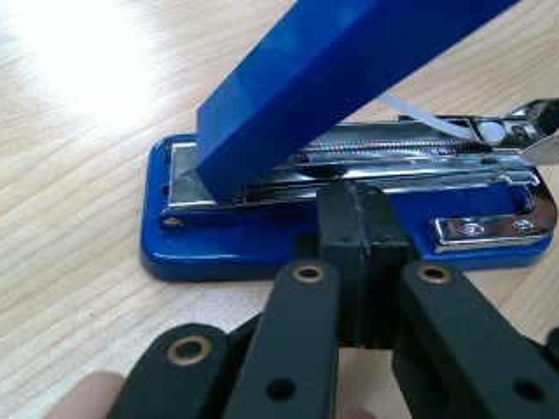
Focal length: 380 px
The distance from the camera to the metal magazine at (x=392, y=157) is 10.7 centimeters.
From the lens, the point at (x=93, y=217) is about 12.3 centimeters away.
Along the camera's viewing axis, the point at (x=280, y=266) is 10.9 centimeters out.
Of the two, the point at (x=70, y=121) and the point at (x=332, y=208), the farther is the point at (x=70, y=121).
The camera is separated from the point at (x=411, y=91) by 17.1 centimeters.
